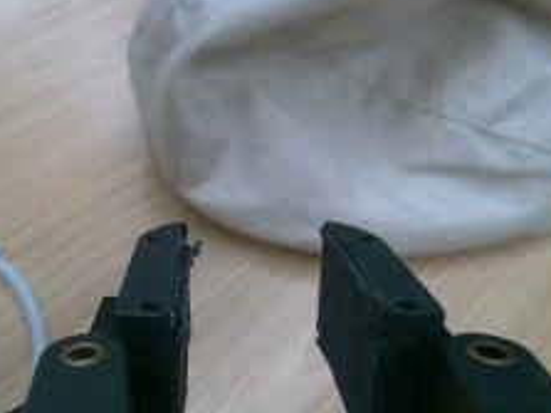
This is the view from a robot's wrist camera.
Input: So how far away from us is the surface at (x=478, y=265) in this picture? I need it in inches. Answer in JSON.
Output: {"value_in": 9.5}
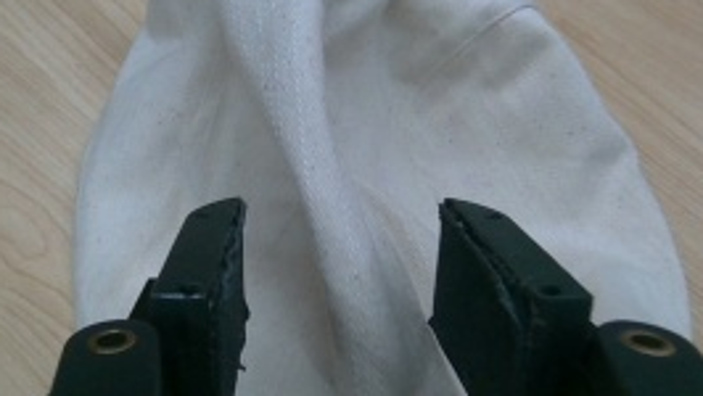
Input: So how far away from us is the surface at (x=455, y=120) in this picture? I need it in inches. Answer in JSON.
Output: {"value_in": 8.7}
